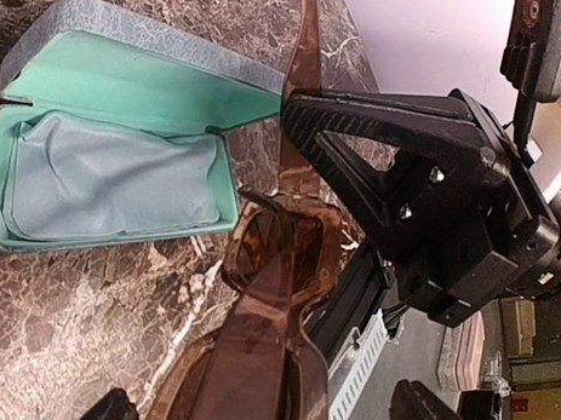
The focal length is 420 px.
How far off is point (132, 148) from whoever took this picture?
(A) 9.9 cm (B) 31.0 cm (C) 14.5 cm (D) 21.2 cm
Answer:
D
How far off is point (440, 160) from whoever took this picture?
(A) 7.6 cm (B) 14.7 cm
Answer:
B
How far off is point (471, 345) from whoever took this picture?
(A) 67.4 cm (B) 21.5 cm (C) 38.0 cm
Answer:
A
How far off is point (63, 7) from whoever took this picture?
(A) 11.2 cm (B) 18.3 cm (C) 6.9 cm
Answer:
A
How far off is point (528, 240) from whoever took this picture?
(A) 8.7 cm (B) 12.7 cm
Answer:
B
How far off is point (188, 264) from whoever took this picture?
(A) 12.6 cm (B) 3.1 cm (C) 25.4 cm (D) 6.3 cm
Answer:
C
